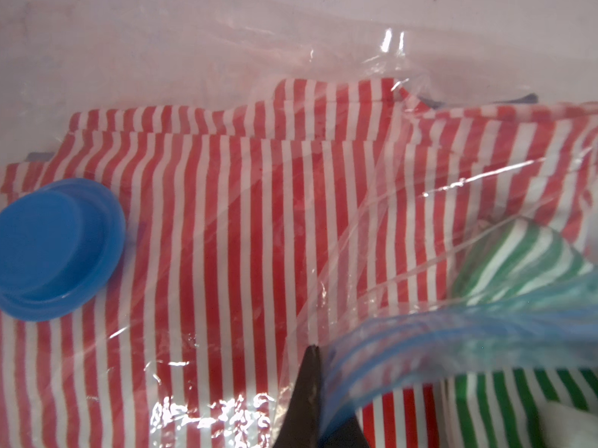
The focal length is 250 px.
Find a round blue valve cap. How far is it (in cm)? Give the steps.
Position in the image: (50, 251)
Edge pixels: (28, 193), (82, 305)
Apparent size = √((82 - 28)² + (305 - 193)²) = 124 px
Real size ≈ 5.2 cm
Distance from the camera = focal length × real size / apparent size = 250 × 5.2 / 124 = 10.5 cm
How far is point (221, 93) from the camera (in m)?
0.130
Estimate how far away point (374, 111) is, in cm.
13.0
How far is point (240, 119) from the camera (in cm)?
13.1
